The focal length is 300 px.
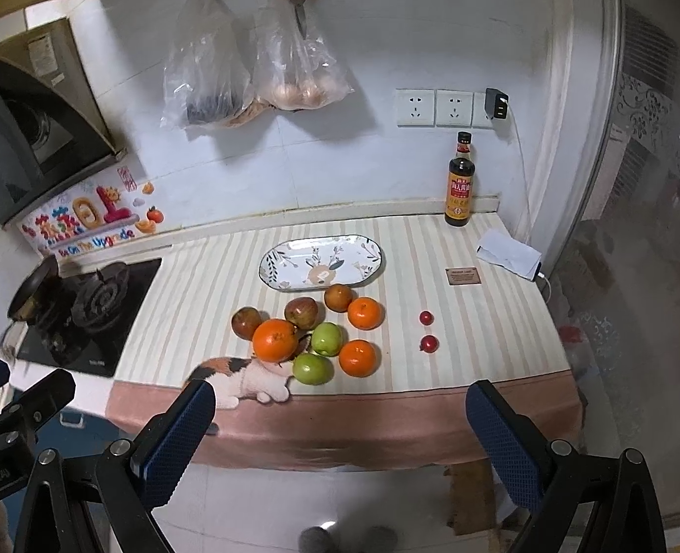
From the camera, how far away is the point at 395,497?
3.059ft

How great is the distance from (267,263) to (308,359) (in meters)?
0.296

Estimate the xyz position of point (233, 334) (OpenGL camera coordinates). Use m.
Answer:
(-0.223, -0.121, -0.606)

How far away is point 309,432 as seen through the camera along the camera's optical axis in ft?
1.483

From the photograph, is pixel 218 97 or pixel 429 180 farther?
pixel 429 180

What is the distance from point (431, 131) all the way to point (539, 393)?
0.597m

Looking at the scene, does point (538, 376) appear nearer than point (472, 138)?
Yes

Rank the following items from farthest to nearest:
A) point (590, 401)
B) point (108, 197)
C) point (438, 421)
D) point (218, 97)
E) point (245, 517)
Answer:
point (245, 517) > point (108, 197) > point (590, 401) > point (218, 97) > point (438, 421)

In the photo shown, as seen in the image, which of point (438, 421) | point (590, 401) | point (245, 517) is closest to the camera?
point (438, 421)

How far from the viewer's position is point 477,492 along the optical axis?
73.1 cm

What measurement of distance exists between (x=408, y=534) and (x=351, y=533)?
0.725 feet

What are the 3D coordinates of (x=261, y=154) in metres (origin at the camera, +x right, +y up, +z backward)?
(-0.188, 0.298, -0.680)

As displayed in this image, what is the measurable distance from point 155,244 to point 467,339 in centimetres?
92.8

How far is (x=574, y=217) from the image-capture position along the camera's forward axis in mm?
562

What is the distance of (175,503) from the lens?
93.9cm

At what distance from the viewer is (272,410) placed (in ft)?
1.591

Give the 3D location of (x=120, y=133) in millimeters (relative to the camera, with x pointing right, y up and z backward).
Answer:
(-569, 387, -581)

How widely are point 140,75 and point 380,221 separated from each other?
726 millimetres

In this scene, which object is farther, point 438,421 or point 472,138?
point 472,138

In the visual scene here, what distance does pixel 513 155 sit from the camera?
651mm

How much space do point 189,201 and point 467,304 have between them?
759mm

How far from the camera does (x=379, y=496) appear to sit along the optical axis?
0.945 metres

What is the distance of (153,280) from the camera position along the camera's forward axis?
76.3 centimetres
